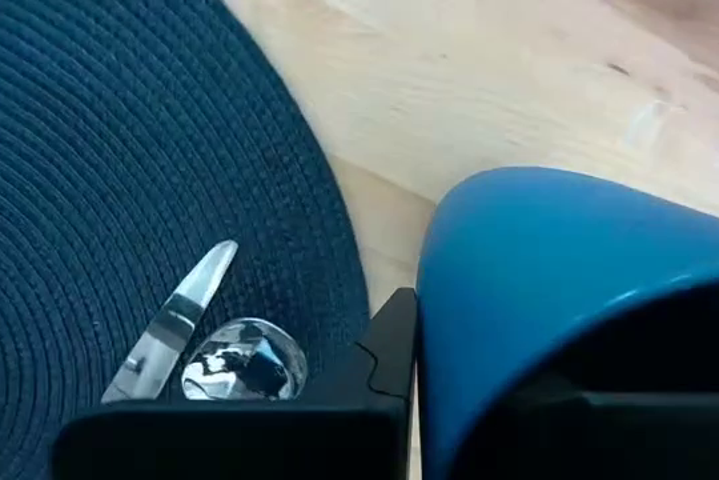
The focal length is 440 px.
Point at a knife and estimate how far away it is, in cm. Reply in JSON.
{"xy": [145, 368], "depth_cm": 16.7}
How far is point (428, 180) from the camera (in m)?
0.161
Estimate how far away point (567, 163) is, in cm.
16.1
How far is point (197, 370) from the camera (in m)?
0.153
